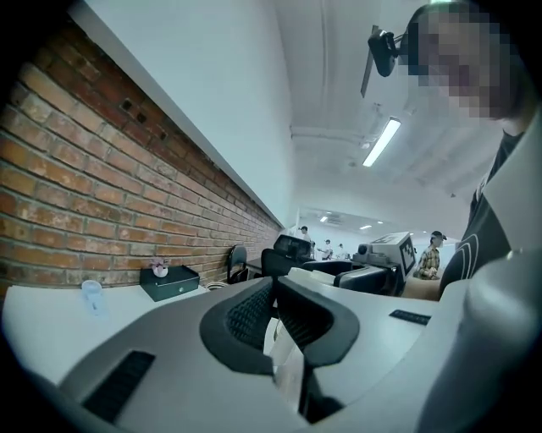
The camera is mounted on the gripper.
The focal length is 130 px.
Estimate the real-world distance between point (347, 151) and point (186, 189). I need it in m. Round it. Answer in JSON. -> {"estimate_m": 2.8}
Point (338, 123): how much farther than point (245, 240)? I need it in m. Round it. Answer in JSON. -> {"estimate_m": 0.4}
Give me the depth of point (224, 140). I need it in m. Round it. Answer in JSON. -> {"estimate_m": 0.6}
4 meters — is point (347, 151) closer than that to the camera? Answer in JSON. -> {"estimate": true}
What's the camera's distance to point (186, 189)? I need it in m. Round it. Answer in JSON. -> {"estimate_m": 0.6}
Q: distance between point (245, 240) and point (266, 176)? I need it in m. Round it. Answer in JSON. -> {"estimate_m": 0.7}
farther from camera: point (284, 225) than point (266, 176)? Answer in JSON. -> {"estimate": true}
